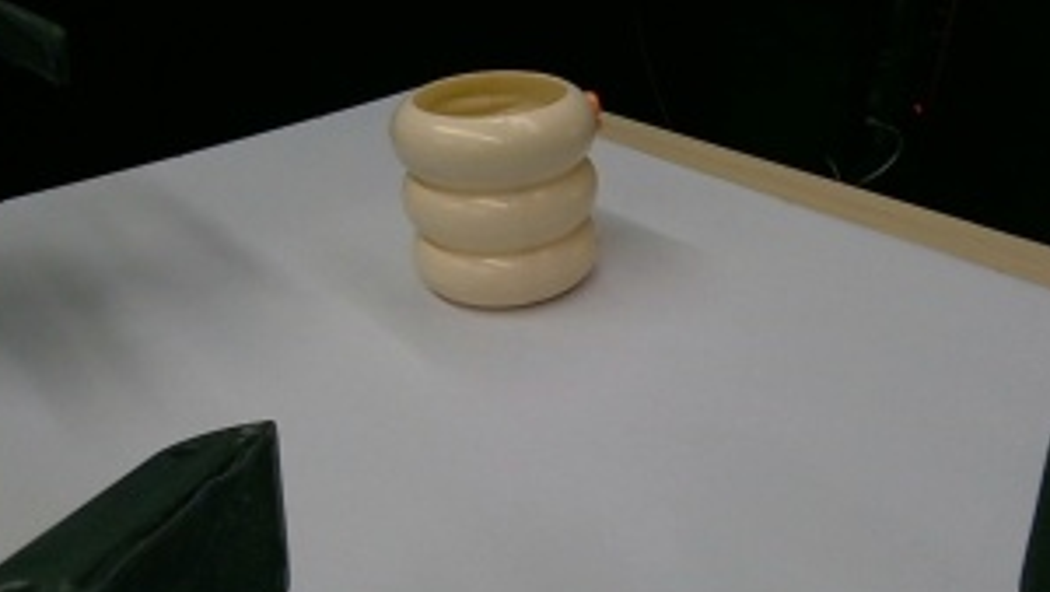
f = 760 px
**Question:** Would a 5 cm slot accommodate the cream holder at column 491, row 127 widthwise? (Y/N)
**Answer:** N

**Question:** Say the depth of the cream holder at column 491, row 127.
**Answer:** 34.8 cm

